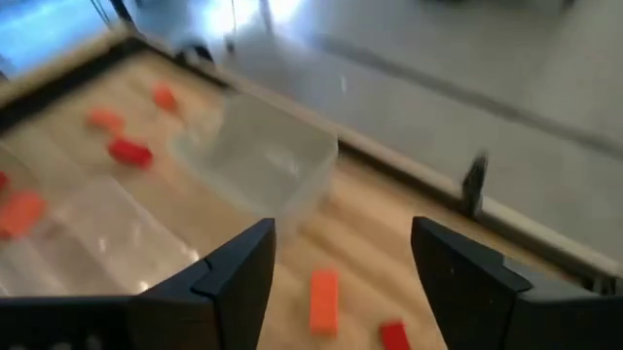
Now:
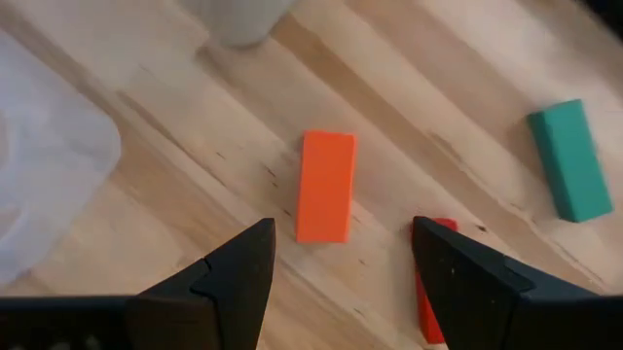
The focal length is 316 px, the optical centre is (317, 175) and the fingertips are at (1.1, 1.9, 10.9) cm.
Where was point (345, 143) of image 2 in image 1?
[331, 275]
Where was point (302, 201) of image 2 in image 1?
[311, 307]
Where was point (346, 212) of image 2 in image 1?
[336, 312]
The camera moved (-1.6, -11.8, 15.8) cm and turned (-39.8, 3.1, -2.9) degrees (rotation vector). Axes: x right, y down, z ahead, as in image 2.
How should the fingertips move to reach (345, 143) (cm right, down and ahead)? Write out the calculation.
Match in image 1: (331, 275)
Lens distortion: small
Corrected for the turn = (331, 275) rotated by (39.8, -3.1, 2.9) degrees = (314, 46)
Shift in y = 46 - 143 = -97 px
Pixels from centre = 46 - 175 = -129 px
Depth = (focal length * move down - pixels from centre * move ahead) / shift = (316 * (-11.8) - (-129) * 15.8) / (-97) = (-3728.8 - (-2038.2)) / (-97) = -1690.6 / (-97) = 17.4 cm
Right of the camera = (x - centre x) * depth / focal length = (345 - 317) * 17.4 / 316 = 1.5 cm
Down from the camera = (y - centre y) * depth / focal length = (143 - 175) * 17.4 / 316 = -1.8 cm
From the fingertips = (right, down, depth) - fingertips = (1.5, -1.8, 17.4) - (1.1, 1.9, 10.9) = (0.4, -3.7, 6.5) cm
Between the fingers? no
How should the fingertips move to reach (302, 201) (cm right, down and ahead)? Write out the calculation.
Match in image 1: (311, 307)
Lens distortion: small
Corrected for the turn = (311, 307) rotated by (39.8, -3.1, 2.9) degrees = (293, 77)
Shift in y = 77 - 201 = -124 px
Pixels from centre = 77 - 175 = -98 px
Depth = (focal length * move down - pixels from centre * move ahead) / shift = (316 * (-11.8) - (-98) * 15.8) / (-124) = (-3728.8 - (-1548.4)) / (-124) = -2180.4 / (-124) = 17.6 cm
Right of the camera = (x - centre x) * depth / focal length = (302 - 317) * 17.6 / 316 = -0.8 cm
Down from the camera = (y - centre y) * depth / focal length = (201 - 175) * 17.6 / 316 = 1.4 cm
From the fingertips = (right, down, depth) - fingertips = (-0.8, 1.4, 17.6) - (1.1, 1.9, 10.9) = (-1.9, -0.5, 6.7) cm
Between the fingers? no
